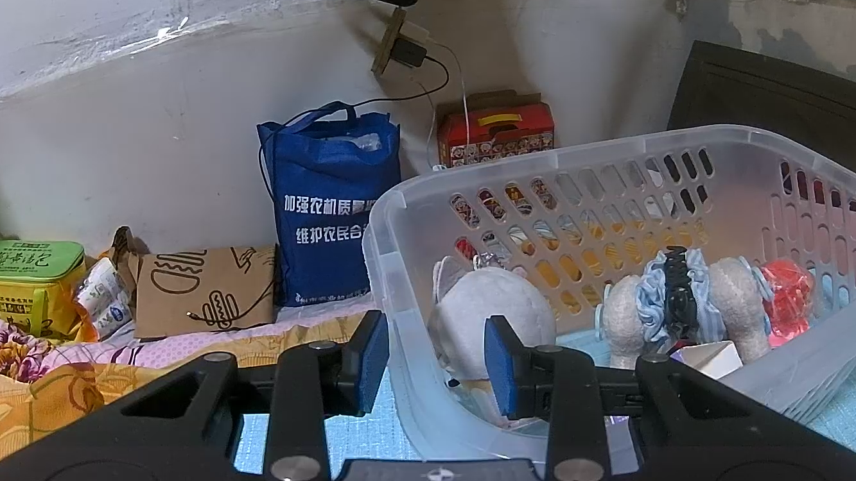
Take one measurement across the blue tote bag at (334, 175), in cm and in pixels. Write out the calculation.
True size ≈ 38.0 cm
Edge pixels: (325, 106), (351, 295)
Size in pixels = √((351 - 325)² + (295 - 106)²) = 191 px
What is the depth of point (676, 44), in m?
1.149
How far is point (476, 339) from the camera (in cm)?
21.4
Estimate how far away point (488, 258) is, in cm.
27.7
